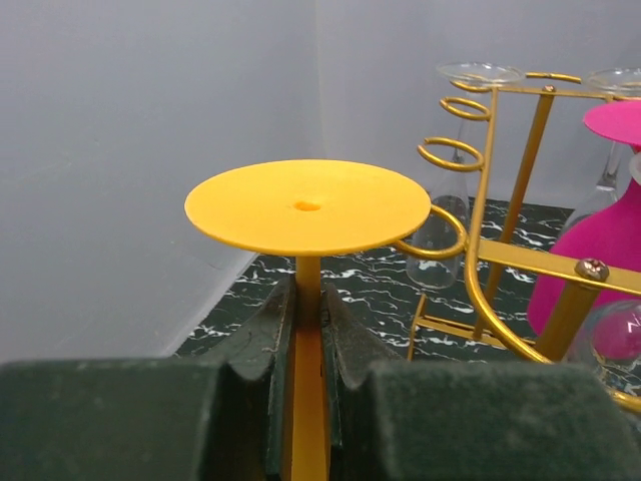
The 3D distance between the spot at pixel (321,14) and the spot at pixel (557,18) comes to 43.2 centimetres.
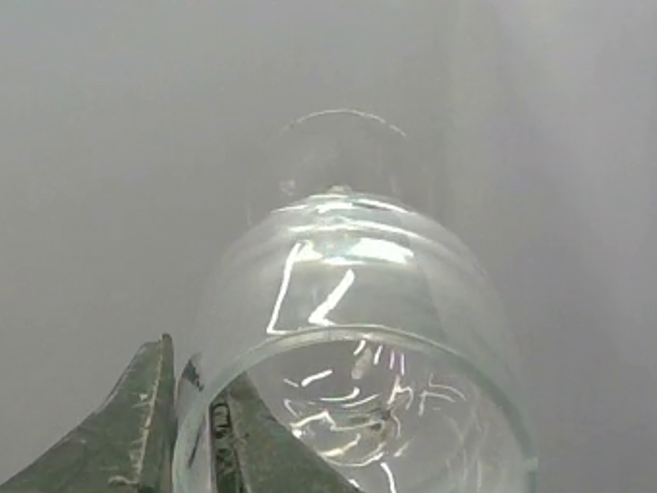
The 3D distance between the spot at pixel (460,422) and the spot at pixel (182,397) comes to 5.6 centimetres.
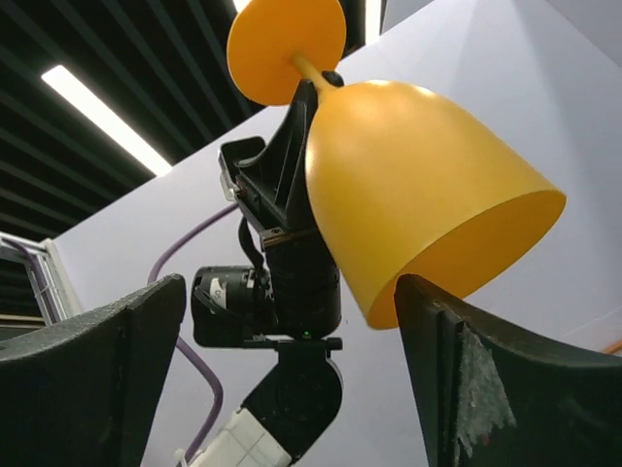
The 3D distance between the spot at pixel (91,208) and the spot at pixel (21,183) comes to 44.6 centimetres.
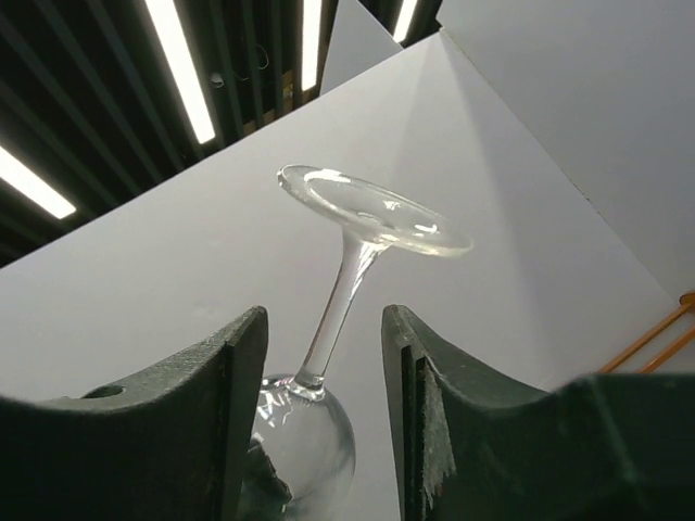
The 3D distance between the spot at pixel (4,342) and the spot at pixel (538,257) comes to 83.7 centimetres.
